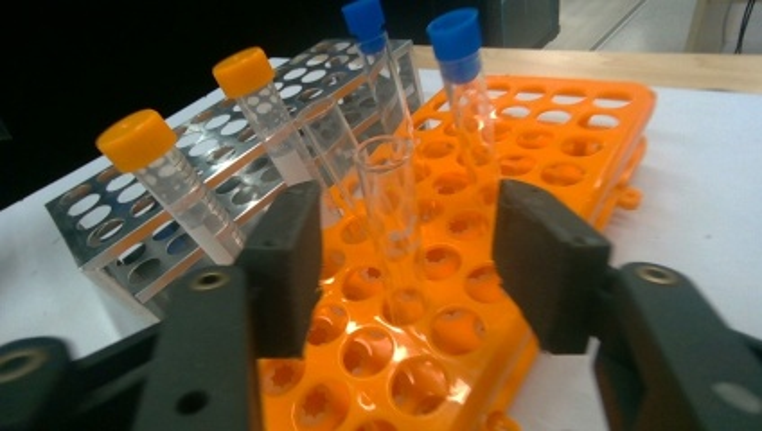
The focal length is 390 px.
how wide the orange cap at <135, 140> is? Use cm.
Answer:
Approx. 2.0 cm.
